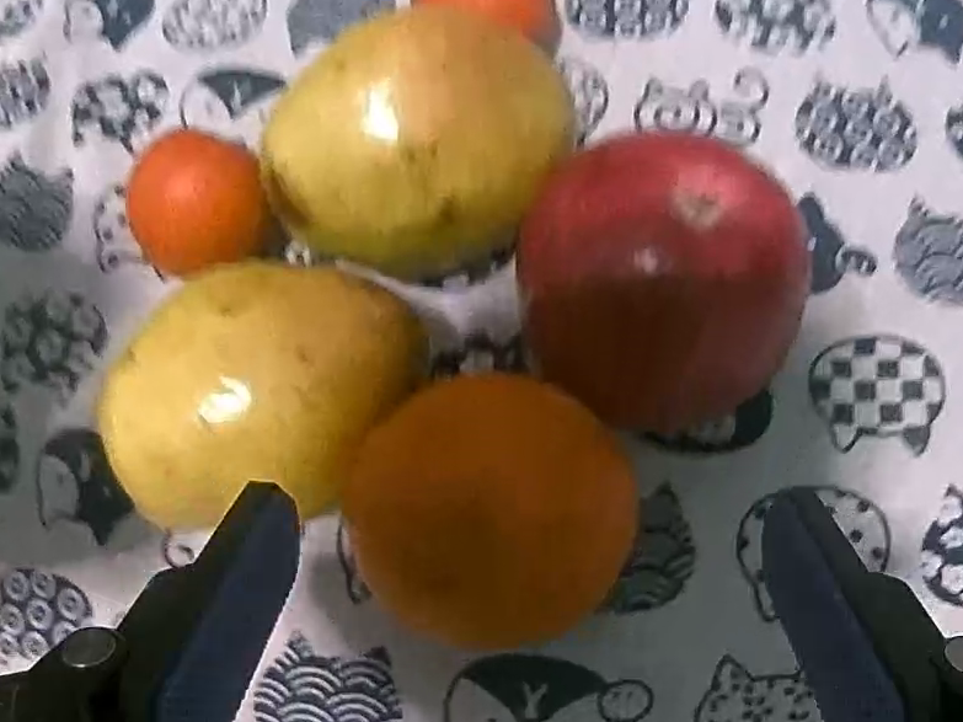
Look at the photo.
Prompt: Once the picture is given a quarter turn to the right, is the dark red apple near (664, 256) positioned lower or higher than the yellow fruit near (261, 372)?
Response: lower

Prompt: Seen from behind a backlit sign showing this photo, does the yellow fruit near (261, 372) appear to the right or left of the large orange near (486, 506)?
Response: right

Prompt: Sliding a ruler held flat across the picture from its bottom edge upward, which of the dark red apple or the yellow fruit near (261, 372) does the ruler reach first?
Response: the yellow fruit

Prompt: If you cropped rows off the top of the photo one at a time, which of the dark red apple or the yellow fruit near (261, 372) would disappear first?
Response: the dark red apple

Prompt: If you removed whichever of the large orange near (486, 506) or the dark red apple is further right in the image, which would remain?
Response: the large orange

